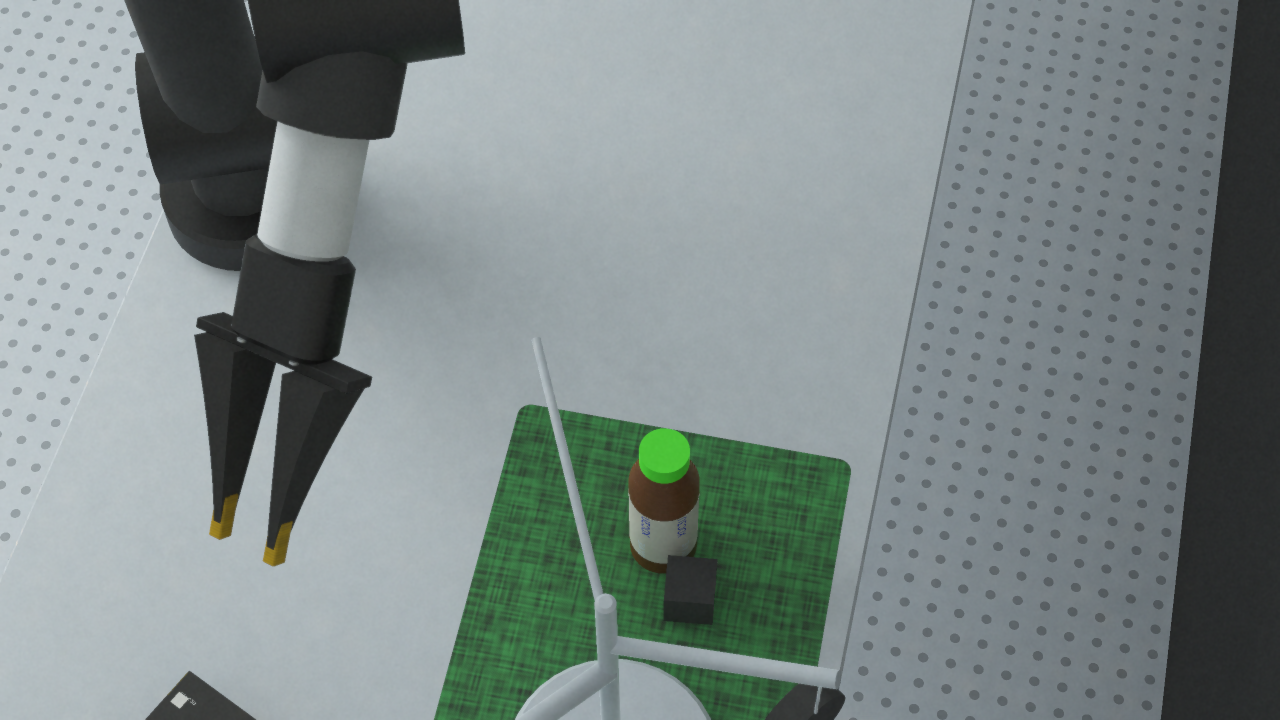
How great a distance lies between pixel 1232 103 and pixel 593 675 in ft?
4.54

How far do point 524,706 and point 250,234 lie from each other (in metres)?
0.39

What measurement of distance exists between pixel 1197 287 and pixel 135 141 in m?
1.15

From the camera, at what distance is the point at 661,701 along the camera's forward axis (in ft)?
4.00

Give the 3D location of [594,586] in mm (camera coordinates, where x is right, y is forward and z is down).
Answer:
(-24, 1049, 117)

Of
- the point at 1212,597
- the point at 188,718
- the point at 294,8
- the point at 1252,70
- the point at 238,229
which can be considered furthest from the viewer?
the point at 1252,70

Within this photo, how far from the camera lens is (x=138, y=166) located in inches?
86.75

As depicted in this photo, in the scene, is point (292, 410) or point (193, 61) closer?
point (292, 410)

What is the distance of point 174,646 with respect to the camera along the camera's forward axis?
1256mm

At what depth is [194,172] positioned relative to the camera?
4.332 ft

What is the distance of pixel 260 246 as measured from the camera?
1.00m

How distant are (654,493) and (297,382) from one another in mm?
275

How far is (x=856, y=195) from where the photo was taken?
1.43 meters

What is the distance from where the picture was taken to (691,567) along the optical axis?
4.096 feet

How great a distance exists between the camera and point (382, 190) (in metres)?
1.44

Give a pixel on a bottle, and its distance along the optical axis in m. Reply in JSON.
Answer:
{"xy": [663, 500], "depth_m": 1.202}

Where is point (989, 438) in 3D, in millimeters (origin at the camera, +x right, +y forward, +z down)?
(350, 2022, 79)

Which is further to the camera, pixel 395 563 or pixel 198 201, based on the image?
pixel 198 201
